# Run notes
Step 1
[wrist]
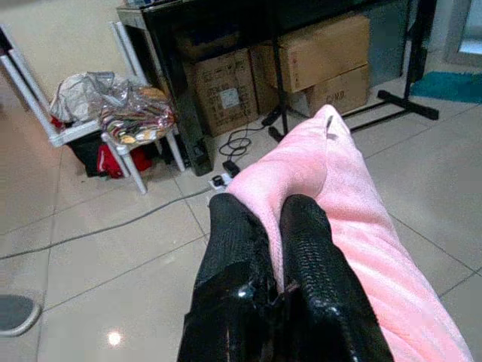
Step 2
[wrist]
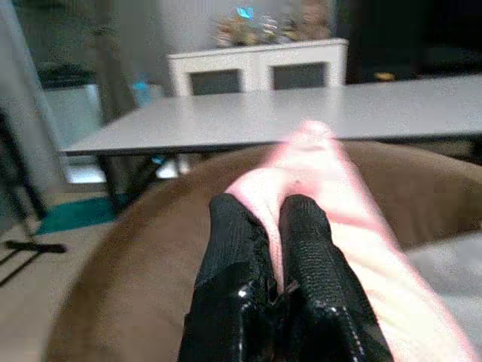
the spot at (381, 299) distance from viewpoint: 10.5 cm.
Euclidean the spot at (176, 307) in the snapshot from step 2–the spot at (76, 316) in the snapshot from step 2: 13.9 cm.
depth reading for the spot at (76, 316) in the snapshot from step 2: 42.6 cm.
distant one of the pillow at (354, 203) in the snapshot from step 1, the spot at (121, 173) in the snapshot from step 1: The spot at (121, 173) in the snapshot from step 1.
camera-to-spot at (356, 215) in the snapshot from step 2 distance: 12.7 cm.
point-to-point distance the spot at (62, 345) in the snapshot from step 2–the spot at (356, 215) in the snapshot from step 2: 45.5 cm.
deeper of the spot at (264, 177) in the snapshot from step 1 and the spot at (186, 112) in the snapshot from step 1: The spot at (186, 112) in the snapshot from step 1.
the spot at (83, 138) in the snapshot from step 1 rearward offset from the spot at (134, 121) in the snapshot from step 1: 27.3 cm.
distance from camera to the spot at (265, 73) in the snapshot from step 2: 124.5 cm.
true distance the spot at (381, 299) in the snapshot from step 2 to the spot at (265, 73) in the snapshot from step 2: 123.1 cm.
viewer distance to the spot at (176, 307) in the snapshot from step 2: 47.9 cm.
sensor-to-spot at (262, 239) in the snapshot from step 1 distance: 6.9 cm.
